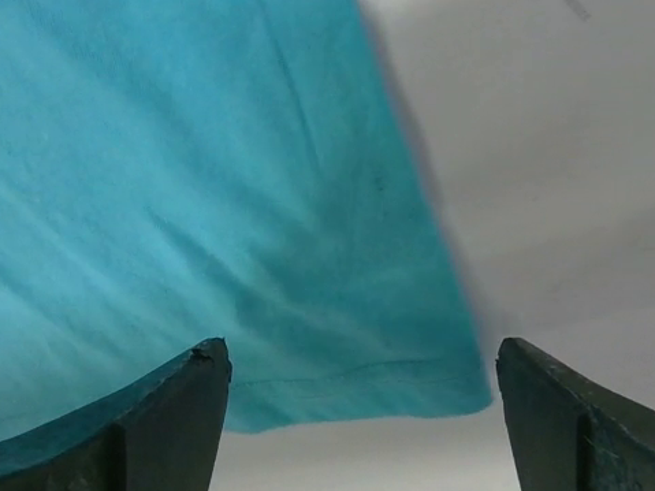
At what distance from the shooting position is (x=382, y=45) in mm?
121

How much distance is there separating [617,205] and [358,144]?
60mm

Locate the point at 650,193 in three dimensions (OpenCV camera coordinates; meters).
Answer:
(0.071, -0.012, 0.126)

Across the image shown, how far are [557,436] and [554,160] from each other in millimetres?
60

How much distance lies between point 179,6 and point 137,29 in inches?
0.44

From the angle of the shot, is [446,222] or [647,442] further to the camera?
[446,222]

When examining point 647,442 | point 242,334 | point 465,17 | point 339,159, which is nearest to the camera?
point 647,442

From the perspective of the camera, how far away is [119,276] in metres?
0.166

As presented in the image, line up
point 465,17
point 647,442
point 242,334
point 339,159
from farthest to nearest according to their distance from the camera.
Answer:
point 242,334 > point 339,159 > point 465,17 > point 647,442

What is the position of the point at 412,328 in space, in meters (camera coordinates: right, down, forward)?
(0.023, 0.023, 0.158)

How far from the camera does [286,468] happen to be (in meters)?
0.201

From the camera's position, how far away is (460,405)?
17.0 cm

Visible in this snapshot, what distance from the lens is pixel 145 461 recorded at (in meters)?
0.094

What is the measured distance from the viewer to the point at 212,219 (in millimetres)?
151

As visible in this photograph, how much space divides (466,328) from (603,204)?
0.048m

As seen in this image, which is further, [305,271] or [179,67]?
[305,271]

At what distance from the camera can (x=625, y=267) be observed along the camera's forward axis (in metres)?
0.137

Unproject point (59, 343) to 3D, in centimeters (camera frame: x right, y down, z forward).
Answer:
(-8.2, 3.0, 18.5)

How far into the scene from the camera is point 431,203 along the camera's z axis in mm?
138

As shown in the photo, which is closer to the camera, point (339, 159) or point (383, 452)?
point (339, 159)

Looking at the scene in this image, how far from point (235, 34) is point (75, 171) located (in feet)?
0.183

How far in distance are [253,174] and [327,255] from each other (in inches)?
1.07

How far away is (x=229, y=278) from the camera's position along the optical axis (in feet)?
0.524
